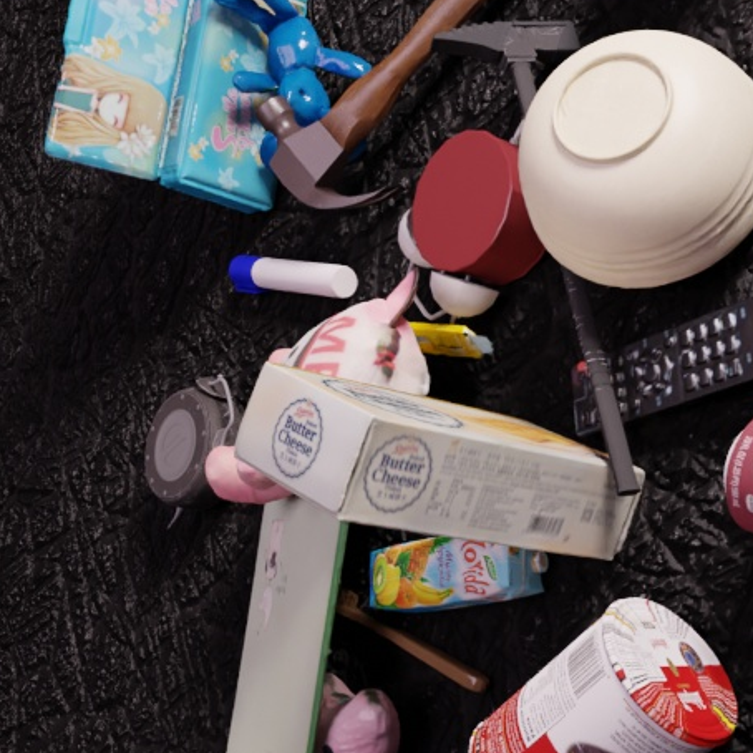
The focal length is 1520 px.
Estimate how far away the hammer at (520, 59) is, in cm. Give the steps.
Edge pixels: (451, 28), (640, 489)
Actual size parallel to the image plane ≈ 29.3 cm
Size in pixels = √((640 − 451)² + (489 − 28)²) = 498 px
Distance from the camera = focal length × actual size / size in pixels = 1520 × 29.3 / 498 = 89.4 cm
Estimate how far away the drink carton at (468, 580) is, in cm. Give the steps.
Edge pixels: (369, 572), (544, 572)
Actual size parallel to the image plane ≈ 10.7 cm
Size in pixels = 544 − 369 = 175 px
Distance from the camera = focal length × actual size / size in pixels = 1520 × 10.7 / 175 = 92.9 cm
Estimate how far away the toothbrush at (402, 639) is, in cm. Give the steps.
Edge pixels: (338, 599), (487, 686)
Actual size parallel to the image plane ≈ 11.0 cm
Size in pixels = √((487 − 338)² + (686 − 599)²) = 173 px
Distance from the camera = focal length × actual size / size in pixels = 1520 × 11.0 / 173 = 96.6 cm
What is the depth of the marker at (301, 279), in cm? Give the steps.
Edge pixels: (227, 273), (358, 281)
Actual size parallel to the image plane ≈ 9.8 cm
Size in pixels = √((358 − 227)² + (281 − 273)²) = 131 px
Distance from the camera = focal length × actual size / size in pixels = 1520 × 9.8 / 131 = 113.7 cm
